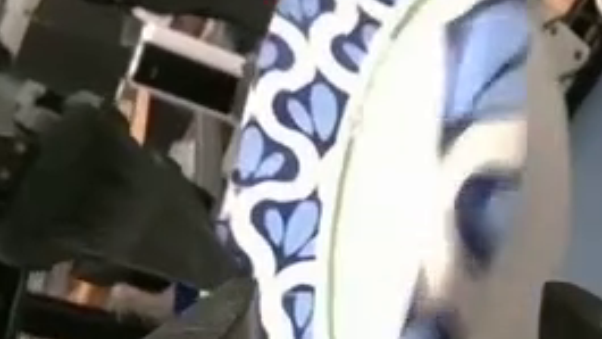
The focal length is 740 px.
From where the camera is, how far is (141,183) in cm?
26.0

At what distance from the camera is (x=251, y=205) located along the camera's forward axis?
0.823ft

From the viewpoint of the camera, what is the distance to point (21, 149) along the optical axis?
252 mm

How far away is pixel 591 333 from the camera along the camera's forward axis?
87mm

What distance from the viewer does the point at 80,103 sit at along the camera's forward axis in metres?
0.262

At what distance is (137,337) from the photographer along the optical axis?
2.448 ft

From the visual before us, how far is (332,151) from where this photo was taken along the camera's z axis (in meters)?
0.245

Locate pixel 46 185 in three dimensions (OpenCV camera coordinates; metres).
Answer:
(-0.086, 0.006, 0.254)

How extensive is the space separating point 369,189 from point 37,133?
0.114 m

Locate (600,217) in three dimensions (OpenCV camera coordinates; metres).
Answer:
(0.239, 0.038, 0.577)

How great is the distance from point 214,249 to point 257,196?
2.3cm

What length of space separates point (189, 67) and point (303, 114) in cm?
165.9

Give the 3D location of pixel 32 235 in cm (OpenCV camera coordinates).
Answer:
(-9.0, 2.2, 25.3)

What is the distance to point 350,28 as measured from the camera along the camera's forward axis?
23.6 cm

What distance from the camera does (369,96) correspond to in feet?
0.775
